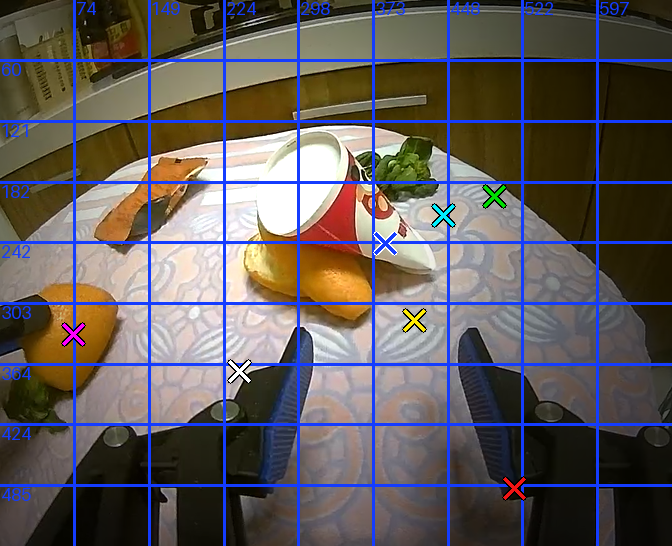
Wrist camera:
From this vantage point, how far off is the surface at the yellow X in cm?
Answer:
18.1cm
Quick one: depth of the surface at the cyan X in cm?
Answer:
22.8cm
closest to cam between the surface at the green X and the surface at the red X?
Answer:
the surface at the red X
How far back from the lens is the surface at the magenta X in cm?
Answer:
17.8cm
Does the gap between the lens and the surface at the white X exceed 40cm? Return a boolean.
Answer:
false
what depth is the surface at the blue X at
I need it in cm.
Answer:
17.3cm
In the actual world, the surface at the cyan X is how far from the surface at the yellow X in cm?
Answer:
8.1cm
